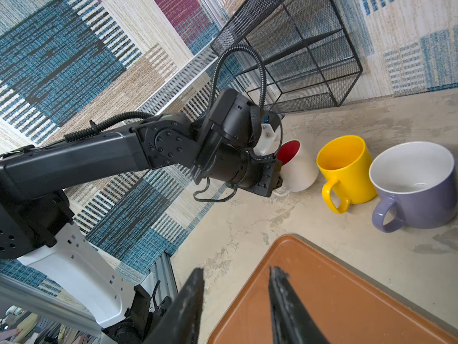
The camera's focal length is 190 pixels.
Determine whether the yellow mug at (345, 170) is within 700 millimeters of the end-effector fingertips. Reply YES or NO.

YES

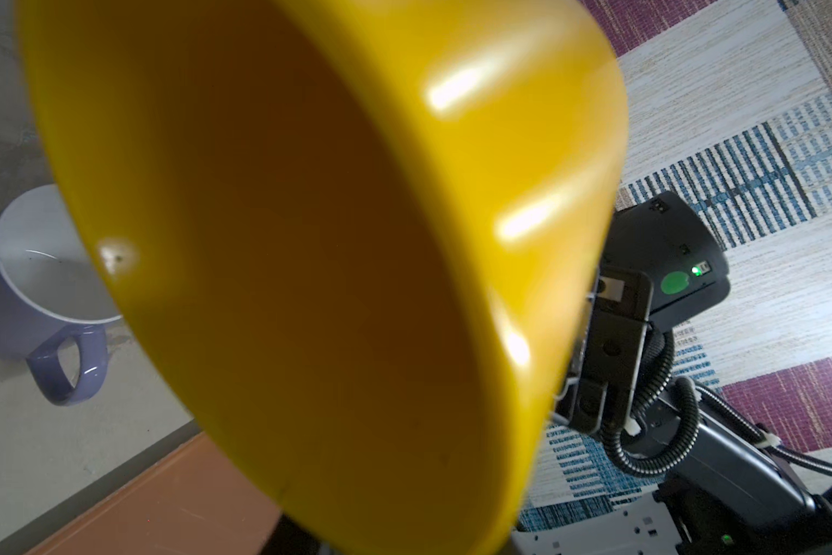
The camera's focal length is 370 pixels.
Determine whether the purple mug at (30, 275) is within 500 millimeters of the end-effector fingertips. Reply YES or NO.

YES

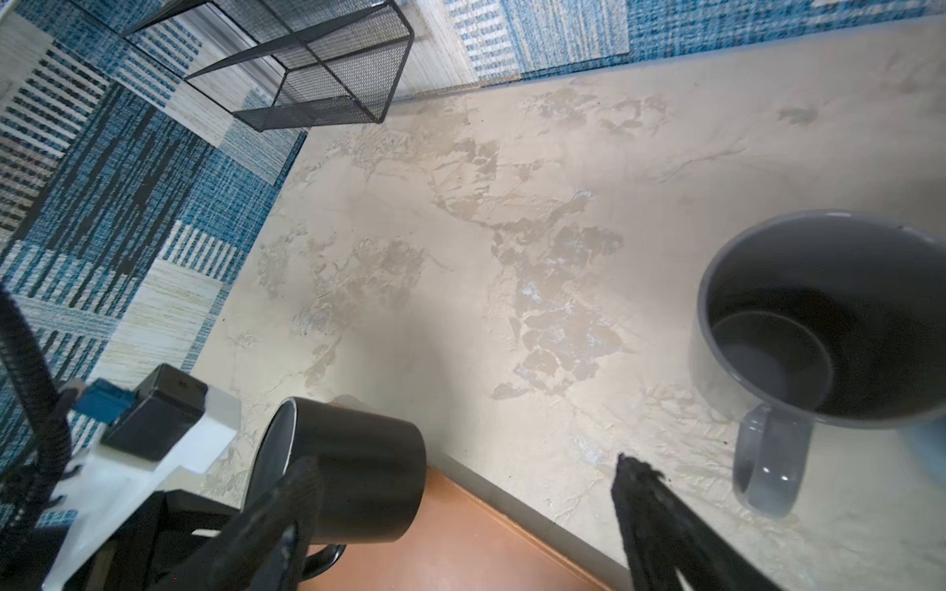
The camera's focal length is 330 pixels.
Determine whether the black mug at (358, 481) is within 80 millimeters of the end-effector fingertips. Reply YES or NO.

NO

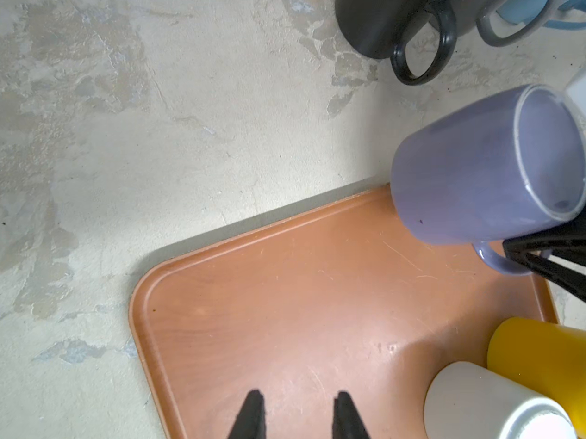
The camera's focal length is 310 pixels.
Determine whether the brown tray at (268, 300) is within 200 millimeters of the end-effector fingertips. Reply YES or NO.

YES

